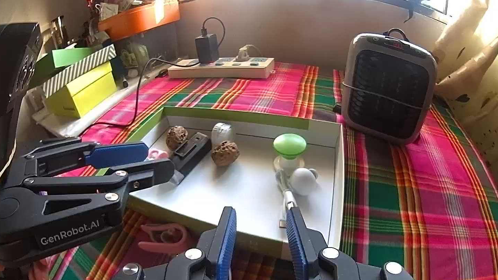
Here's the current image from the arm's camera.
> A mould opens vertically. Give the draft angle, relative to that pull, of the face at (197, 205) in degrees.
89°
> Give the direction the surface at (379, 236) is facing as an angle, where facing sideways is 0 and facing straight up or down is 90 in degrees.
90°
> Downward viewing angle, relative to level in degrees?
38°
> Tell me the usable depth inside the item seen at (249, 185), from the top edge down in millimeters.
34 millimetres
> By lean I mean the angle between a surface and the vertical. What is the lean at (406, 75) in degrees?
6°
